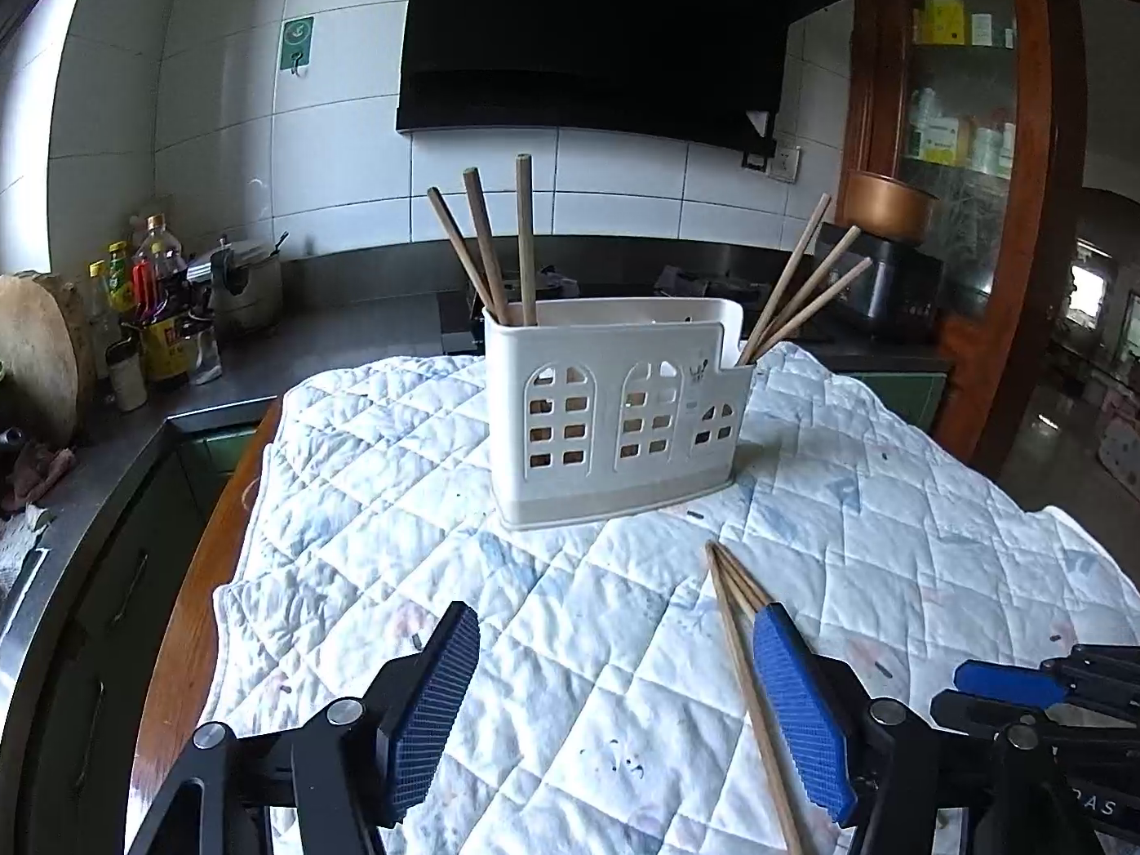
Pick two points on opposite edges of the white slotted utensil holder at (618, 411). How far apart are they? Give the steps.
Real span ≈ 15.6 cm
Opposite edges: (617, 298), (626, 513)
Span in the image = √((626 - 617)² + (513 - 298)²) = 215 px
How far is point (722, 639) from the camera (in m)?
0.27
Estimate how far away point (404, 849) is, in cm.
15.9
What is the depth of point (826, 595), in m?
0.31
